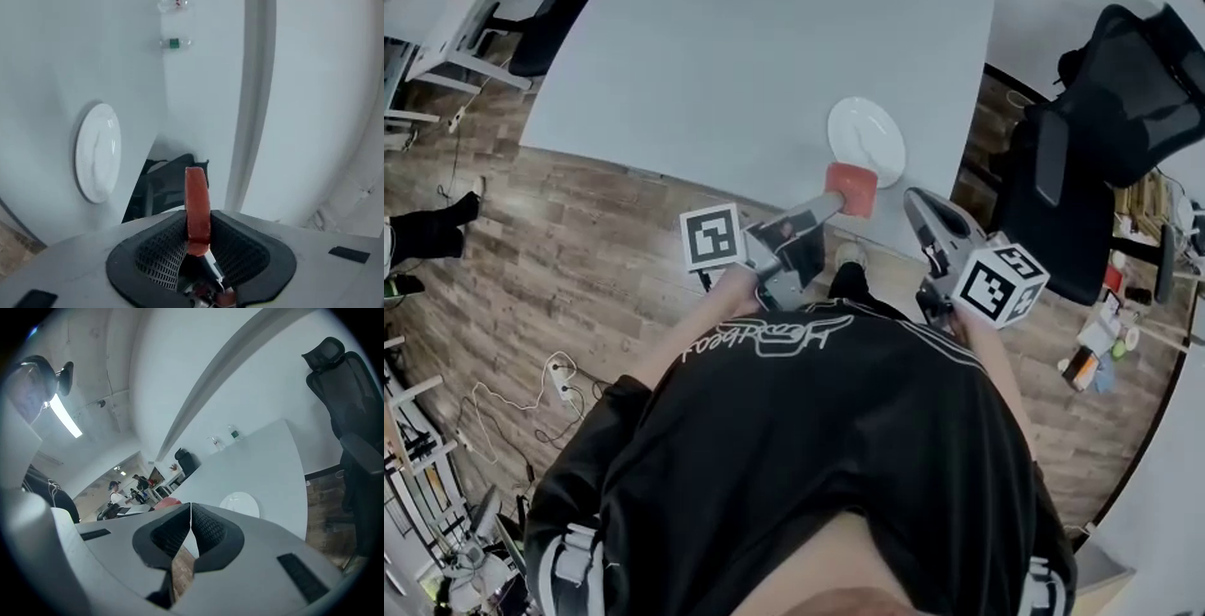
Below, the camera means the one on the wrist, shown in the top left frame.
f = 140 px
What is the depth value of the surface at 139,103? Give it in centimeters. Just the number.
42.1
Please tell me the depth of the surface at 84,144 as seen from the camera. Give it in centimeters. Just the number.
17.1
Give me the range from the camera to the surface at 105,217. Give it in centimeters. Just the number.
22.7
